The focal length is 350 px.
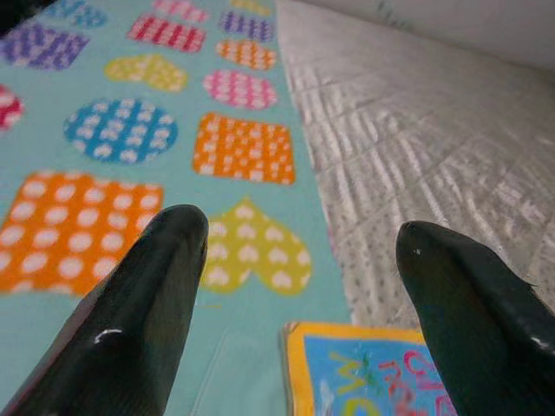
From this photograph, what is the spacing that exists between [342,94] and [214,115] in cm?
31.5

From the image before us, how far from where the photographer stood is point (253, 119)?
0.549 metres

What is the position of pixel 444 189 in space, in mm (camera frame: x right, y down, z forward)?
(259, -28, 557)

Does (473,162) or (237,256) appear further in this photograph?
(473,162)

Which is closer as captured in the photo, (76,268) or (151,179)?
(76,268)

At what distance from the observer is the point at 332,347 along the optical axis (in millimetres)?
300

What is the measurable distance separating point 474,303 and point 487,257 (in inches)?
0.48

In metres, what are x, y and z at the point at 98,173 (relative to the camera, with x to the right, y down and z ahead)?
(-0.198, -0.036, 0.381)

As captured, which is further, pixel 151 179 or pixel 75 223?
pixel 151 179

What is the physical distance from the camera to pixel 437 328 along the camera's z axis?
0.083 m

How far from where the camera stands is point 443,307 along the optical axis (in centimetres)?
7.9

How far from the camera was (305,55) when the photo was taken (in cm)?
82.9

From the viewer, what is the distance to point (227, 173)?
0.438 meters

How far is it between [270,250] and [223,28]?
2.060 feet

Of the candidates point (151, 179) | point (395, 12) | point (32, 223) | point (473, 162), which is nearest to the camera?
point (32, 223)

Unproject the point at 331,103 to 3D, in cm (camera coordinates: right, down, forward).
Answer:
(9.7, -19.7, 67.2)

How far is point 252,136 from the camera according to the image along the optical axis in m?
0.512

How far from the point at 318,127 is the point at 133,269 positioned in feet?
1.803

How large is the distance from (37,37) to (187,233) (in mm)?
645

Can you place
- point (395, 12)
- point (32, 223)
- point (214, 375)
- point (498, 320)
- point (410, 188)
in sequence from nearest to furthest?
point (498, 320)
point (214, 375)
point (32, 223)
point (410, 188)
point (395, 12)

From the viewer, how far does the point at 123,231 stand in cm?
33.7

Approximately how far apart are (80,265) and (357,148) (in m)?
0.430

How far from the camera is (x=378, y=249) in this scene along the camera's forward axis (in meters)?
0.418
